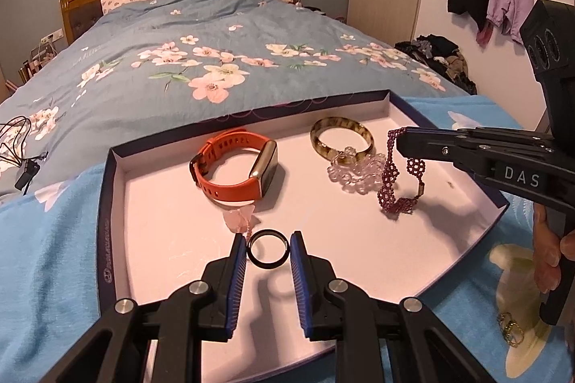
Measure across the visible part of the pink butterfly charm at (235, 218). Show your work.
Physical size ≈ 1.9 cm
Opposite edges: (223, 218), (251, 218)
Apparent size = 251 - 223 = 28 px
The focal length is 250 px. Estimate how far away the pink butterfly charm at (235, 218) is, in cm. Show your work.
Depth = focal length × physical size / apparent size = 250 × 1.9 / 28 = 17.0 cm
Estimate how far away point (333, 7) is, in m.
2.041
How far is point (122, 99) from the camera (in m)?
0.380
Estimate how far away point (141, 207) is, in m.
0.176
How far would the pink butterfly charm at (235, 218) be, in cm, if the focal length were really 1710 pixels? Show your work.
Depth = focal length × physical size / apparent size = 1710 × 1.9 / 28 = 116.0 cm
